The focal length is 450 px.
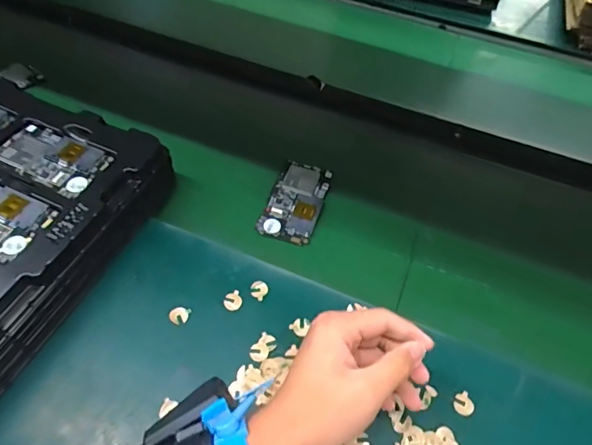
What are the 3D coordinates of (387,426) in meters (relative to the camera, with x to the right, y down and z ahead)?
(0.079, 0.175, 0.396)

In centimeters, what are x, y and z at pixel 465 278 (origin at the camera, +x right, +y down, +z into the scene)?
(19.2, 6.3, 51.4)

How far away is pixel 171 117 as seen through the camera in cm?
97.0

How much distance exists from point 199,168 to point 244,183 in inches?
5.45

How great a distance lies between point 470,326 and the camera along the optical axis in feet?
1.565

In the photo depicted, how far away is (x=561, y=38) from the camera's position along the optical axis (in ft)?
2.697

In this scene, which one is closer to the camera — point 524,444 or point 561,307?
point 524,444

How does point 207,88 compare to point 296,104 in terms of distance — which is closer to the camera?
point 207,88

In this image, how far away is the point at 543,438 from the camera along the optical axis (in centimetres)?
39.9

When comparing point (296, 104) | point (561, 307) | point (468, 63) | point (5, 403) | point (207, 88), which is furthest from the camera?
point (296, 104)

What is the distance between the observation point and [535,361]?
45.3 cm

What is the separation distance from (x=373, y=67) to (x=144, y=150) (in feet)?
2.464

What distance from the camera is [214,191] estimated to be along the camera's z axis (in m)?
1.127

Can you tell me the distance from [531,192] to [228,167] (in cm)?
68.4

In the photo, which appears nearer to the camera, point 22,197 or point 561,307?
point 22,197

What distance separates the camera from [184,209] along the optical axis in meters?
1.073

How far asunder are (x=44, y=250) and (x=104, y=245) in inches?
2.19

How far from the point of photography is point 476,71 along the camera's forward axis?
32.66 inches

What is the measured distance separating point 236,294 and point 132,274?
10.3 centimetres

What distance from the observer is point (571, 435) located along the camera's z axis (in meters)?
0.402

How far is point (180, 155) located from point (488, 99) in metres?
0.662

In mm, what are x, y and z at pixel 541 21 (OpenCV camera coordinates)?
(476, -390, 858)

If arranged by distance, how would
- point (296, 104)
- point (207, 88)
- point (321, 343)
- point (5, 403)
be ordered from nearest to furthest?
point (321, 343) → point (5, 403) → point (207, 88) → point (296, 104)
